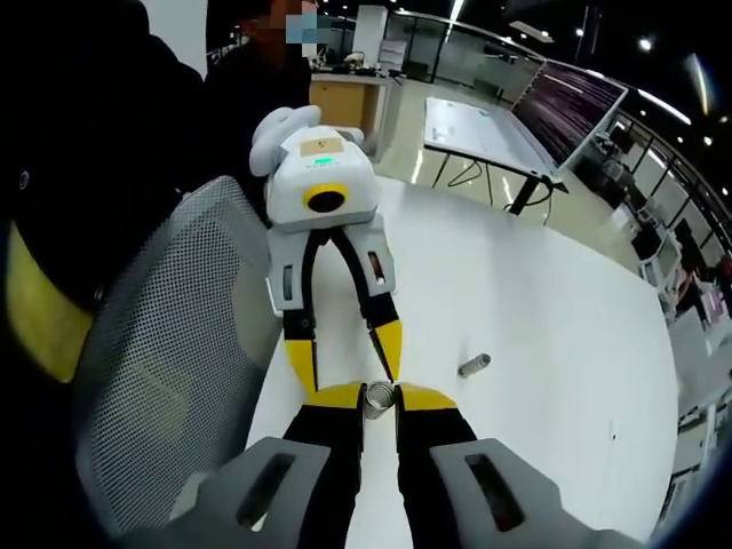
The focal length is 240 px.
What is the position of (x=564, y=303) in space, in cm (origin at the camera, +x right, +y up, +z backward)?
(35.1, -4.6, -34.7)

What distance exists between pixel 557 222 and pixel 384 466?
2.653 metres

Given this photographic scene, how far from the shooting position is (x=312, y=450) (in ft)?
0.177

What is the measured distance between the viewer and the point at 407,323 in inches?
11.78

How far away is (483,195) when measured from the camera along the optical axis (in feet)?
6.244

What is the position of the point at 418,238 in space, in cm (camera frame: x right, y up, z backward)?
(7.0, 6.6, -38.7)

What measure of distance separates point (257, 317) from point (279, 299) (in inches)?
5.35

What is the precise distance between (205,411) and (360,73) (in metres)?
2.191

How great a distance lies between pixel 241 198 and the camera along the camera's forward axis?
8.37 inches

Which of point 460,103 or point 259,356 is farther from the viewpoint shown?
point 460,103

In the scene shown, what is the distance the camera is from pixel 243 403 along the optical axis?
9.19 inches

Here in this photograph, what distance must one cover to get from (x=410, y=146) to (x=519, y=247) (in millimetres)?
2259

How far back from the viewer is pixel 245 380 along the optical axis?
0.243 metres

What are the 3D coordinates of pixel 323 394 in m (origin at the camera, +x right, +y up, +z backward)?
(-0.022, -0.049, -0.094)

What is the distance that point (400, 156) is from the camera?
2.087 metres

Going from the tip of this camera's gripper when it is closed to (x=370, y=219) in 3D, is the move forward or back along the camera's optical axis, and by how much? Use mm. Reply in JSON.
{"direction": "forward", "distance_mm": 52}

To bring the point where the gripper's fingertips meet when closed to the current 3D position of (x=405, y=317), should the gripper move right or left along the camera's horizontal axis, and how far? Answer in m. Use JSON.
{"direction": "right", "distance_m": 0.035}

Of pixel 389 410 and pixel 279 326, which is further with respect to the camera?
pixel 279 326

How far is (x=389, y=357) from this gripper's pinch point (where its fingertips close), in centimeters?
5.0

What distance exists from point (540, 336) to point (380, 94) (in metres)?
1.996

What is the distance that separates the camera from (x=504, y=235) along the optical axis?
42.6 centimetres

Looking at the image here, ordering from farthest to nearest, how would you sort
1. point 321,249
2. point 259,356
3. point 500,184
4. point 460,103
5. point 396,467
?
point 500,184 → point 460,103 → point 321,249 → point 259,356 → point 396,467

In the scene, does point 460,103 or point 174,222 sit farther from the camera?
point 460,103

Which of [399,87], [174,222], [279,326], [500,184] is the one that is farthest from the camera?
[500,184]

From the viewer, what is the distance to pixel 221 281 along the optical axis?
21.3cm

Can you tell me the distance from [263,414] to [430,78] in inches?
268.34

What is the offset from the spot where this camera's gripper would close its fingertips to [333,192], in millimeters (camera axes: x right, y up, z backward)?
(-28, 112, -7)
